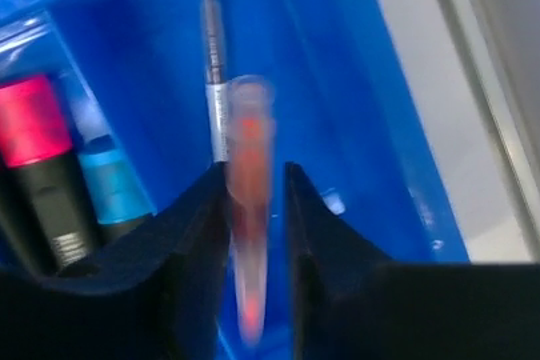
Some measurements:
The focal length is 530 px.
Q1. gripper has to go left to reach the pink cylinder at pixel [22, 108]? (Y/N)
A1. Y

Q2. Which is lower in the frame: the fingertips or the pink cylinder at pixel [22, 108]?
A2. In the frame, the fingertips appear lower than the pink cylinder at pixel [22, 108].

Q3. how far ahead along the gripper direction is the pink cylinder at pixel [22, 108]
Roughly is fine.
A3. I'd say 0.05 m.

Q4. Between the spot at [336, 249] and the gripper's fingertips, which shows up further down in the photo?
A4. The spot at [336, 249] is further down in the photo.

